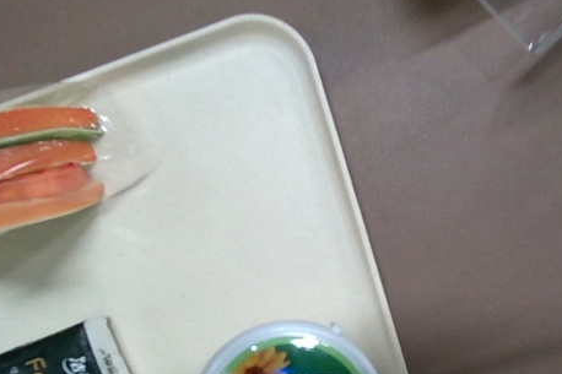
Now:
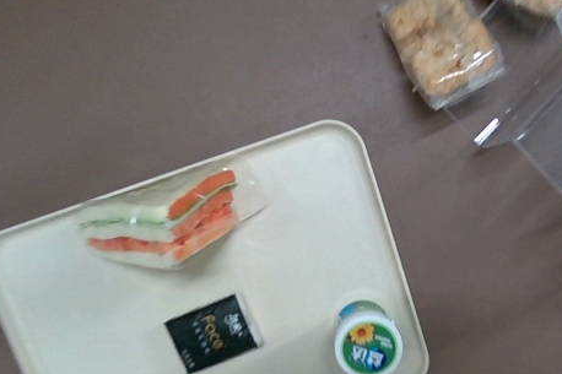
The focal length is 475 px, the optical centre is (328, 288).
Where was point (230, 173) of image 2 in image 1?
[86, 113]
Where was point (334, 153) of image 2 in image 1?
[265, 79]
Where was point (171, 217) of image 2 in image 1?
out of view
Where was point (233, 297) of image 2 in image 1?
[81, 327]
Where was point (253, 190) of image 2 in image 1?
[128, 144]
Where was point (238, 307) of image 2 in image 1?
[88, 344]
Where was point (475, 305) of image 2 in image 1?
[515, 356]
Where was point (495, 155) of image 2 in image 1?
[558, 80]
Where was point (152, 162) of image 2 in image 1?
out of view
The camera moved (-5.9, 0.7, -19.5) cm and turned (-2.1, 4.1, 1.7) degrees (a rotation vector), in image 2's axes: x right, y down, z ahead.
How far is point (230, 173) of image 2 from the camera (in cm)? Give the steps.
In image 1: (86, 113)
Lens distortion: small
Corrected for the turn = (86, 113) rotated by (2.1, -4.1, -1.7) degrees = (32, 93)
Disparity in x = 32 − 230 = -198 px
Pixels from centre = 32 − 328 = -296 px
Depth = (focal length × move right − pixels from centre × move ahead) ÷ disparity = (475 × (-5.9) − (-296) × (-19.5)) ÷ (-198) = (-2802.5 − 5772) ÷ (-198) = -8574.5 ÷ (-198) = 43.3 cm
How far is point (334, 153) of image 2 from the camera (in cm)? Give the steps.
In image 1: (265, 79)
Lens distortion: small
Corrected for the turn = (265, 79) rotated by (2.1, -4.1, -1.7) degrees = (222, 58)
Disparity in x = 222 − 334 = -112 px
Pixels from centre = 222 − 328 = -106 px
Depth = (focal length × move right − pixels from centre × move ahead) ÷ disparity = (475 × (-5.9) − (-106) × (-19.5)) ÷ (-112) = (-2802.5 − 2067) ÷ (-112) = -4869.5 ÷ (-112) = 43.5 cm
